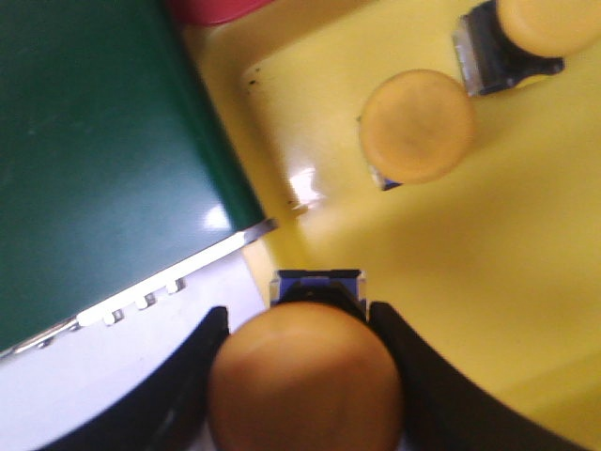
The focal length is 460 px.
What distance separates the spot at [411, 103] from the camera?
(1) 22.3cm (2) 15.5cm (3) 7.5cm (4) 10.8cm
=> (2)
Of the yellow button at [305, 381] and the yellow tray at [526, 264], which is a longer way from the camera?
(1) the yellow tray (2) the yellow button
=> (1)
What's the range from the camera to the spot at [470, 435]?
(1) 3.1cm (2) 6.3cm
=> (2)
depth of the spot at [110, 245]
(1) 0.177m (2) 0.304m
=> (1)
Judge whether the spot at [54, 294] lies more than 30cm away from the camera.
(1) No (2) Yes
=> (1)
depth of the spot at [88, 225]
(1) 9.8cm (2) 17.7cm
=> (2)
